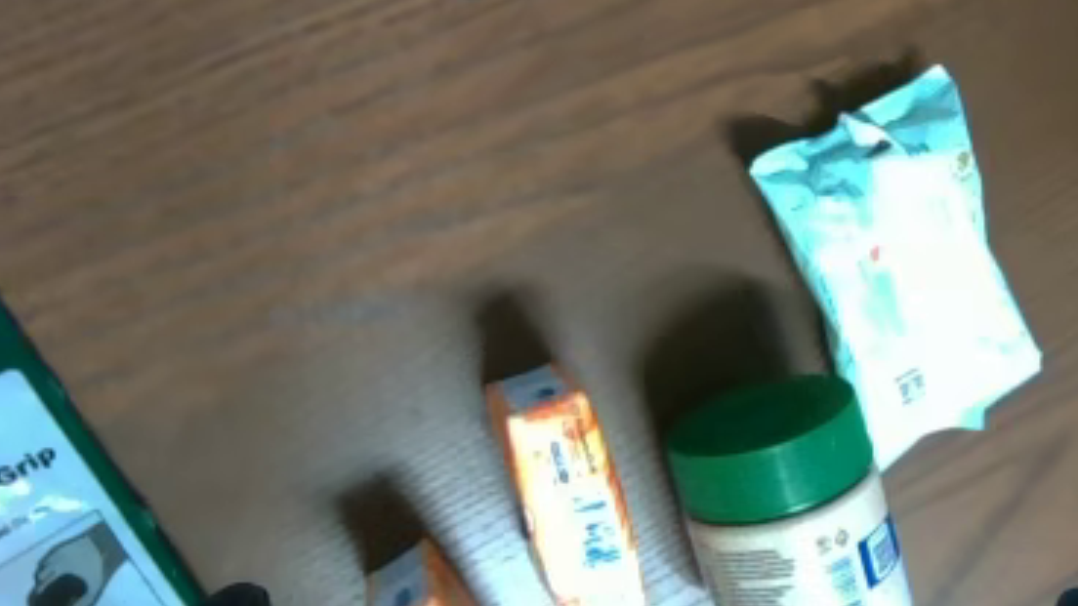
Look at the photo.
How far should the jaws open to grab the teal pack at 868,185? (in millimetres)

It measures about 66mm.

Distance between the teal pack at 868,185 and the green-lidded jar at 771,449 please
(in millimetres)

Roughly 100mm.

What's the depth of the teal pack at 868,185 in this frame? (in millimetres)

The camera is 326mm from the teal pack at 868,185.

